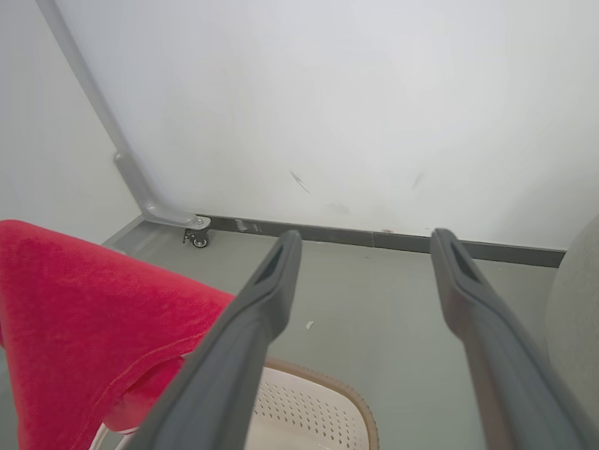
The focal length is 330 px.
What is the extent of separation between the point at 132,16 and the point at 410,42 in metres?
0.512

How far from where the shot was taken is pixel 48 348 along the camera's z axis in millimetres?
230

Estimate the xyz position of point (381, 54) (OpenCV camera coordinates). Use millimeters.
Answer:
(125, -261, 487)

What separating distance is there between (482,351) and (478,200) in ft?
1.936

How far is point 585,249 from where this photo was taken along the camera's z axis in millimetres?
302

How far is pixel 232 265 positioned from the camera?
81.0 centimetres

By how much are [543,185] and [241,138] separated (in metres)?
0.582

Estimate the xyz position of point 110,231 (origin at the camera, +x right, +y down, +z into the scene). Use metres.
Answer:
(-0.449, 0.015, 0.851)

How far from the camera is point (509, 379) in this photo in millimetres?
54

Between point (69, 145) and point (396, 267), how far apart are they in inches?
29.20

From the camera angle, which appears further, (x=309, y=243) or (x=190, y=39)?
(x=309, y=243)

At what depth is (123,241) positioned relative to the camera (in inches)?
36.62

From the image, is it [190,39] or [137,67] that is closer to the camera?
[190,39]

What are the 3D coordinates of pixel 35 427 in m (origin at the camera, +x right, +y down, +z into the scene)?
(-0.169, 0.130, 0.225)

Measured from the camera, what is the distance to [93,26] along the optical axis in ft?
2.255

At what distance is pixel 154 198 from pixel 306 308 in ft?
1.746

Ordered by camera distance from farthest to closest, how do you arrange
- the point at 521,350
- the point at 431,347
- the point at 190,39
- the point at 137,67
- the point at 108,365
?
the point at 137,67
the point at 190,39
the point at 431,347
the point at 108,365
the point at 521,350

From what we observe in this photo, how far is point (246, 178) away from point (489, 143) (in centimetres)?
51.4

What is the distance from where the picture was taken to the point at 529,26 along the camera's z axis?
0.381m

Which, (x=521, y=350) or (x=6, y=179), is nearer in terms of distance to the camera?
(x=521, y=350)

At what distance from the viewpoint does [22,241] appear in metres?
0.223

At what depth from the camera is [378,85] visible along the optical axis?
0.518 m

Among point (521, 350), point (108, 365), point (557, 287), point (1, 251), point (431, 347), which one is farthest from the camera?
point (431, 347)
